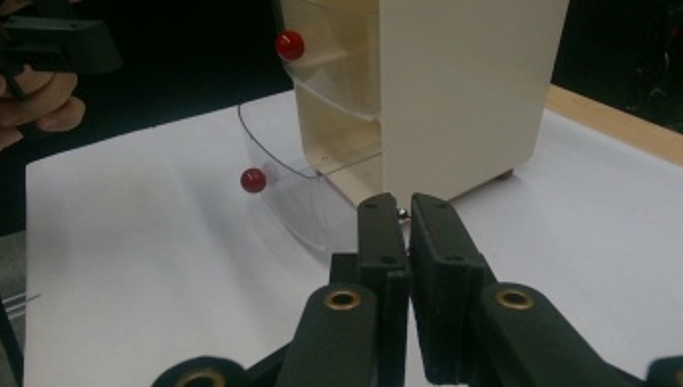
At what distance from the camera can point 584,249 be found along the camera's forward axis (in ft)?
0.985

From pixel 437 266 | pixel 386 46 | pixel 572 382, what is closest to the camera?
pixel 572 382

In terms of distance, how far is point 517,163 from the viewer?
1.167ft

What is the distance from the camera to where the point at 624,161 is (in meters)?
0.384

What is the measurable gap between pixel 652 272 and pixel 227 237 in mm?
301

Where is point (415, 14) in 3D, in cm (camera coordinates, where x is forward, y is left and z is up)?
(22.7, -3.9, 9.4)

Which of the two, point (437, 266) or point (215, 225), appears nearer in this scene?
point (437, 266)

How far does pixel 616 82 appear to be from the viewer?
148.0 centimetres

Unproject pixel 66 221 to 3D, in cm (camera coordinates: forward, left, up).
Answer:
(35.9, 22.5, -2.3)

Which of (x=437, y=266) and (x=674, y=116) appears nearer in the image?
(x=437, y=266)

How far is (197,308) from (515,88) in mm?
262

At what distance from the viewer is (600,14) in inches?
55.27

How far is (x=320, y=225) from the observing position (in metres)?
0.269

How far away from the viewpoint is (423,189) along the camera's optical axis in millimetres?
305

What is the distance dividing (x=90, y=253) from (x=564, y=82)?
5.441ft

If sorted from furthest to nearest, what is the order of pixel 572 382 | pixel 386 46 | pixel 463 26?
1. pixel 463 26
2. pixel 386 46
3. pixel 572 382

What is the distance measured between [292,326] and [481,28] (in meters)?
0.212

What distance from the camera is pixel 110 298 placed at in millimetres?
287

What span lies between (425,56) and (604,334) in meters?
0.192

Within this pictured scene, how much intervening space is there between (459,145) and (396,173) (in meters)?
0.056

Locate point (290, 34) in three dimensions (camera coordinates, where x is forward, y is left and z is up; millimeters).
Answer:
(259, 30, 95)

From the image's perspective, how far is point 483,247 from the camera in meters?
0.309

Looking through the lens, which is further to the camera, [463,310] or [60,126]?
[60,126]
